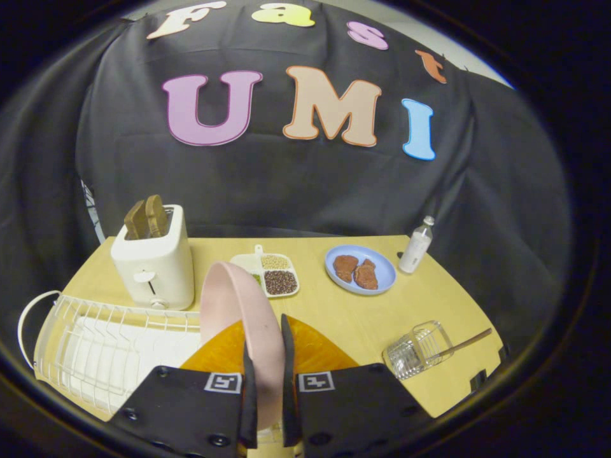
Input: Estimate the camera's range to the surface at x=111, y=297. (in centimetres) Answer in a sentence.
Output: Along the camera's viewing axis, the surface at x=111, y=297 is 28.6 cm out.
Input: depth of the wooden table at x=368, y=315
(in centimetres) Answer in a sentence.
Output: The estimated depth of the wooden table at x=368, y=315 from the camera is 41.9 cm.
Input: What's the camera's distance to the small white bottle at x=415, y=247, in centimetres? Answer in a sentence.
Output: In this image, the depth of the small white bottle at x=415, y=247 is roughly 53.8 cm.
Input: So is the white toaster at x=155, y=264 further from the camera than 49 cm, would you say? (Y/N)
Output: N
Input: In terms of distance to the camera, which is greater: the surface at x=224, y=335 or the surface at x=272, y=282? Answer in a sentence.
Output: Between the surface at x=224, y=335 and the surface at x=272, y=282, the greater distance from the camera belongs to the surface at x=272, y=282.
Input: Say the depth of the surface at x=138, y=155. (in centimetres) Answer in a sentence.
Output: The distance between the lens and the surface at x=138, y=155 is 48.5 cm.
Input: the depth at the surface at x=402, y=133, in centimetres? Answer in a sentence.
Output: The depth of the surface at x=402, y=133 is 68.4 cm.
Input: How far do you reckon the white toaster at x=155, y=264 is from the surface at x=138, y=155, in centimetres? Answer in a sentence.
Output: As the crow flies, the white toaster at x=155, y=264 to the surface at x=138, y=155 is 53.0 cm.
